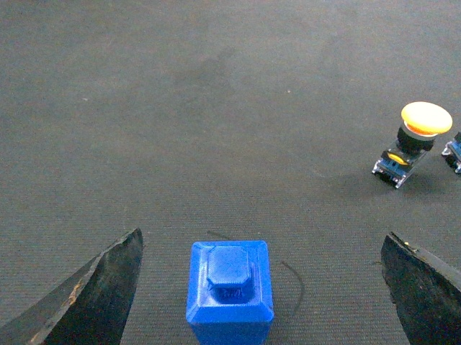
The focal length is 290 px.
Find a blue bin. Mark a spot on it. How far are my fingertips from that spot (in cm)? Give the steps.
Where the fingertips would meet: pixel (262, 245), depth ~ 10.0 cm
Blue bin: pixel (229, 310), depth ~ 14.3 cm
Ahead = object depth - fingertip depth = 14.3 - 10.0 = 4.3 cm
Right of the fingertips ~ -1.2 cm
Down from the fingertips ~ 4.2 cm
Total distance = sqrt(ahead**2 + right**2 + down**2) = sqrt(4.3**2 + (-1.2)**2 + 4.2**2) = 6.1 cm
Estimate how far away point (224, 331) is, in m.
0.158
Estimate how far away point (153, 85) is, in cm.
42.8
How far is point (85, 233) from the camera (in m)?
0.259
